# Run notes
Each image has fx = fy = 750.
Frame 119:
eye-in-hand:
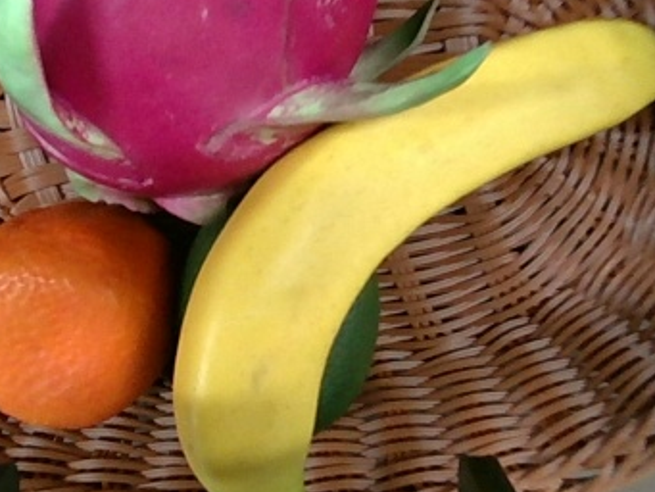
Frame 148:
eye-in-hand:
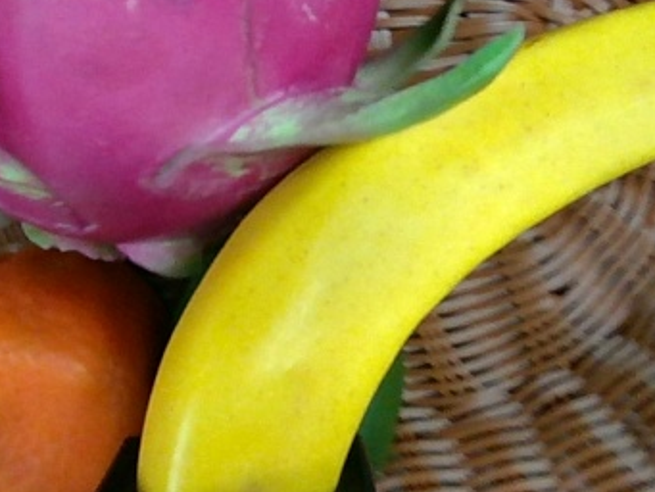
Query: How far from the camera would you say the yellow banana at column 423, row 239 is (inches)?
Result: 5.1
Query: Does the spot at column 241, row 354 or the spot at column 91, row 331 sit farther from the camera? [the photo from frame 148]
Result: spot at column 91, row 331
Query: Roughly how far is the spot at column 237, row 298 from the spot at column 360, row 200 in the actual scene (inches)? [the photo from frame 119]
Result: 1.5
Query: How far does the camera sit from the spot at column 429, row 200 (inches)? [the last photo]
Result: 5.1
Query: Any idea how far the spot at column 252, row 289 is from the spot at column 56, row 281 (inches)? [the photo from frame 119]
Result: 2.5
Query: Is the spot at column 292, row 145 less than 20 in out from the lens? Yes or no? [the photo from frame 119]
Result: yes
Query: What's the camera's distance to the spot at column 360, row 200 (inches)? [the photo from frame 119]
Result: 7.2
